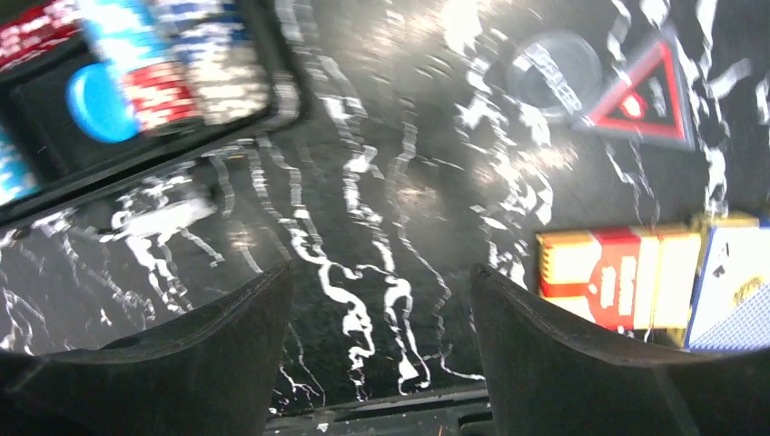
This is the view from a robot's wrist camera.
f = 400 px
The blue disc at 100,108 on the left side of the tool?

Yep.

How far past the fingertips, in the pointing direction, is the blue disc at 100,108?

Still 146 mm.

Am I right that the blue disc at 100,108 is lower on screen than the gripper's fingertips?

Nope.

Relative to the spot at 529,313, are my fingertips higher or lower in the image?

In the image, the fingertips appear higher than the spot at 529,313.

